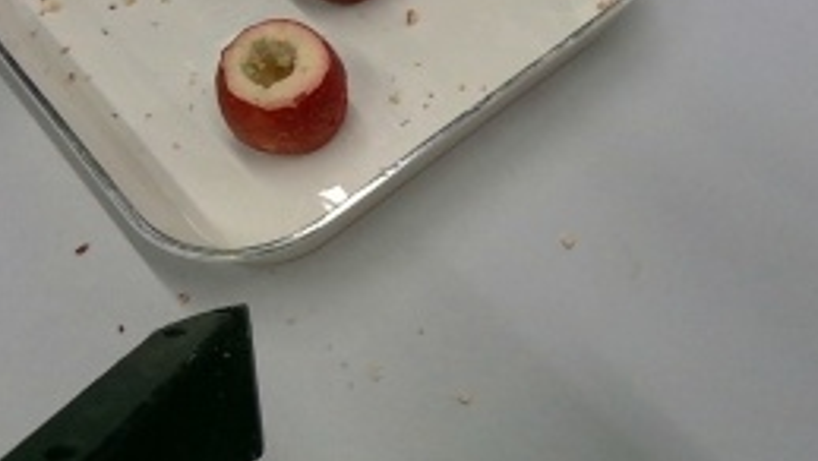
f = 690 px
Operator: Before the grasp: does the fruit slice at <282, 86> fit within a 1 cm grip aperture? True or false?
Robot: False
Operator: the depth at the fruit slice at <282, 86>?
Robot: About 15 cm.
